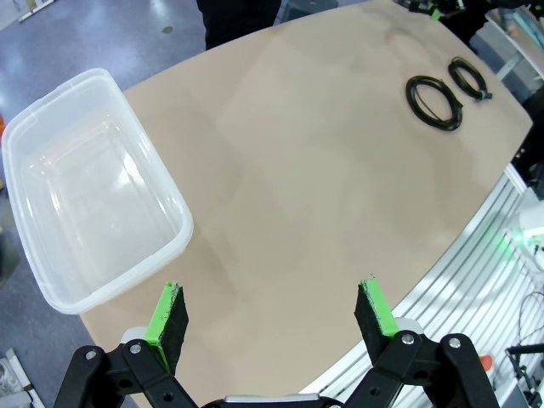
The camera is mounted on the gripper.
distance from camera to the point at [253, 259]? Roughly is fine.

0.45 m

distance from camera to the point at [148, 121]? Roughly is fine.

0.50 m

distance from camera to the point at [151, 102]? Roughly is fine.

0.52 m

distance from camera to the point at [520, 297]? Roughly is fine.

0.64 m

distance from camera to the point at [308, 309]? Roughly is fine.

0.43 m

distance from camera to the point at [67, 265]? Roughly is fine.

0.39 m

